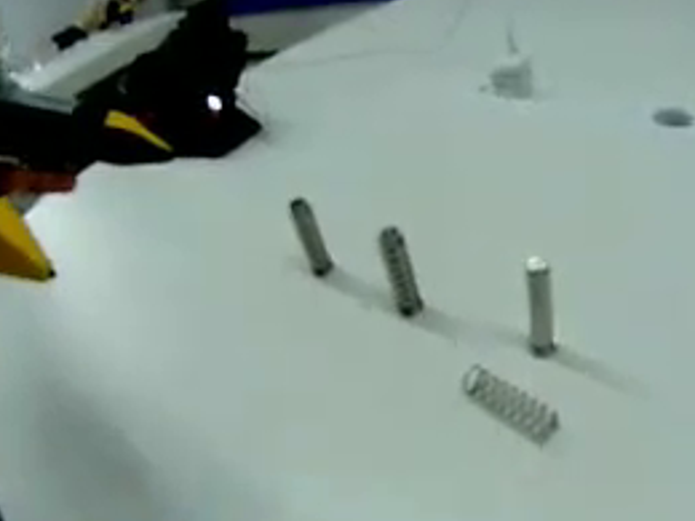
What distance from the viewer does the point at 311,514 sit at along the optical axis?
0.809ft

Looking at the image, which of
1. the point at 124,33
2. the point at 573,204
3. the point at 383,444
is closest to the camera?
the point at 383,444

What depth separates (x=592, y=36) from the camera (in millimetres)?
657

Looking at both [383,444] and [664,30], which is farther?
[664,30]

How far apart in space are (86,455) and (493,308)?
0.274 meters

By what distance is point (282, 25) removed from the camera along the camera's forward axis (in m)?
3.581

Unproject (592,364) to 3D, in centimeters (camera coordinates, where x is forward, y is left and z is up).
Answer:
(26.4, -12.4, -5.4)

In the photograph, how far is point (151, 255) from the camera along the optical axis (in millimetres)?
491

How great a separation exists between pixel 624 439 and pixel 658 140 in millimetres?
300

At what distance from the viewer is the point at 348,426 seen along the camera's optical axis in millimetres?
282

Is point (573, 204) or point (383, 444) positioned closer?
point (383, 444)

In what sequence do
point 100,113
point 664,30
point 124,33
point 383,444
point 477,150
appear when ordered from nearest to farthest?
point 383,444
point 100,113
point 477,150
point 664,30
point 124,33

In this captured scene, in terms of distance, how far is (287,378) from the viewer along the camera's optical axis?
0.323 m

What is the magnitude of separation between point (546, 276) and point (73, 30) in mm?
3308

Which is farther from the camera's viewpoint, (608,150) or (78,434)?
(608,150)

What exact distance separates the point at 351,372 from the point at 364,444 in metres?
0.051

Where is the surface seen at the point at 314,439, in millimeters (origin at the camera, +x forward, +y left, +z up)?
(282, 20, -92)

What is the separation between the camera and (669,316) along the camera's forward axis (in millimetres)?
272

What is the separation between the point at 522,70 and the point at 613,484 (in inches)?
16.78

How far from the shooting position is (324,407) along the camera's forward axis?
0.974ft

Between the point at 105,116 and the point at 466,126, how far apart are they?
1.100ft

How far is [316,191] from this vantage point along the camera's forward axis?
19.35 inches

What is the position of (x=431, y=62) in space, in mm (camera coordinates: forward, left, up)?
(695, -102, 259)
